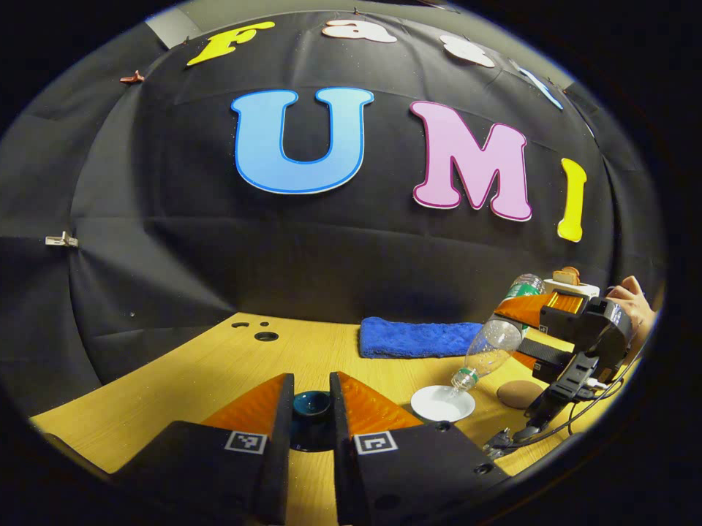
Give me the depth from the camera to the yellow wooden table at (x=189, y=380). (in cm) Estimated at 23.8 cm.
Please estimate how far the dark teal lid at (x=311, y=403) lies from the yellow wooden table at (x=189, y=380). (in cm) About 26.6 cm apart.
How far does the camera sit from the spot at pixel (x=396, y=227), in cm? It's about 48.9 cm away.
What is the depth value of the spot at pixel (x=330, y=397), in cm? The spot at pixel (x=330, y=397) sits about 11.4 cm away.
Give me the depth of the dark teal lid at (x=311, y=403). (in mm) 112 mm, roughly.
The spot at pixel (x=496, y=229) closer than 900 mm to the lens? yes
